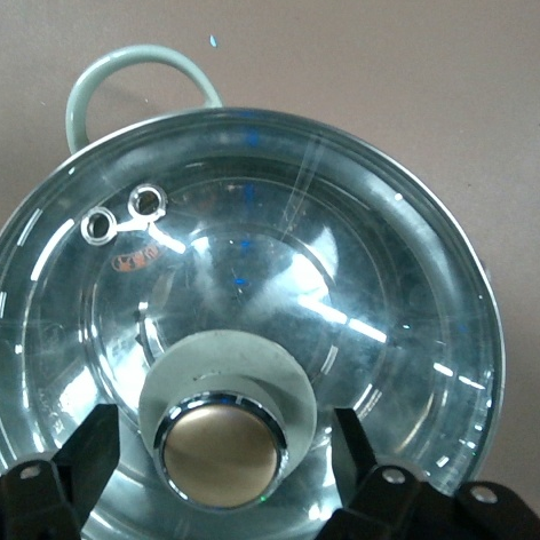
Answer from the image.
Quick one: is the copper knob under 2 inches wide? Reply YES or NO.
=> YES
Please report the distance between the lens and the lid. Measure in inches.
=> 9.6
